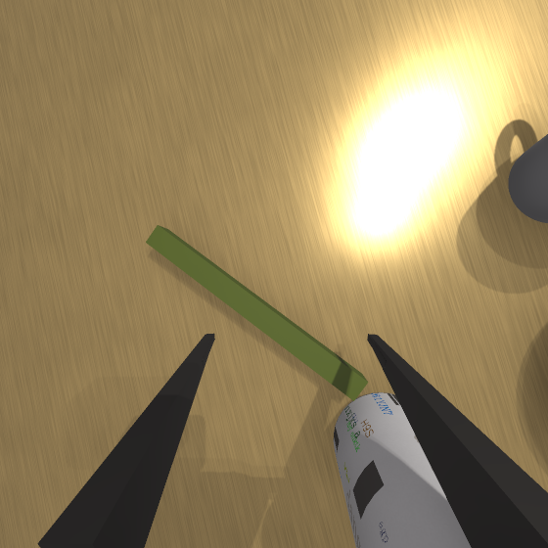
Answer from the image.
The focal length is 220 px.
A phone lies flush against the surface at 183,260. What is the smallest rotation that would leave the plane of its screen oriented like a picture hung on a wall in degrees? 90
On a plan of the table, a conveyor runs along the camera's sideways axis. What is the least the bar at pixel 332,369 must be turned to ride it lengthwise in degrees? 36
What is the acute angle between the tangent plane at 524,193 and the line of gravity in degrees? 10
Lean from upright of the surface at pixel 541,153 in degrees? 8
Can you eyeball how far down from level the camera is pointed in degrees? 84
